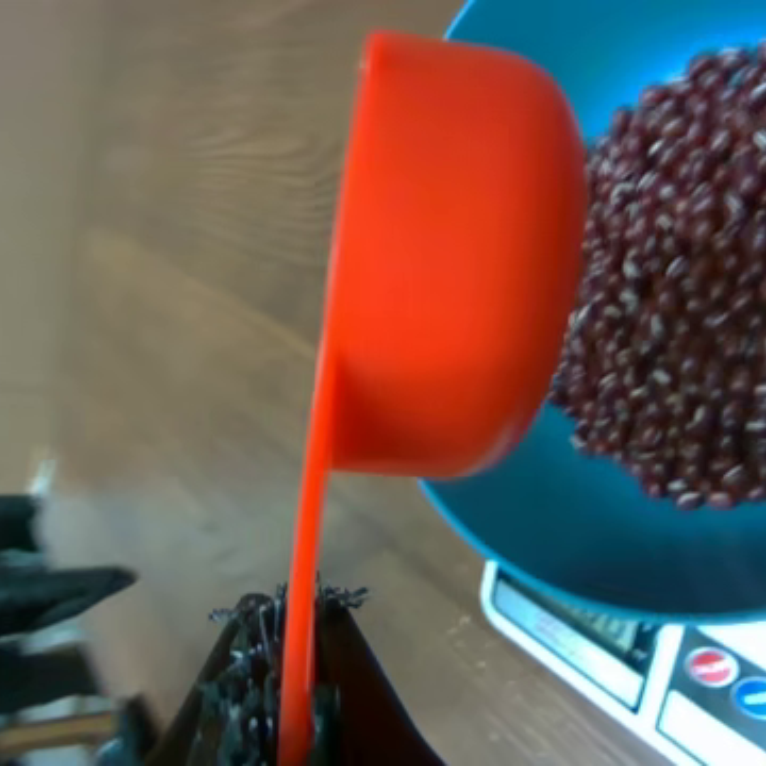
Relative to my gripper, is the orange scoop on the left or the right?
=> right
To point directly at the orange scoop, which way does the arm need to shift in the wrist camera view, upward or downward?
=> up
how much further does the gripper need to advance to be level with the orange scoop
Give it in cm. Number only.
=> 1.8
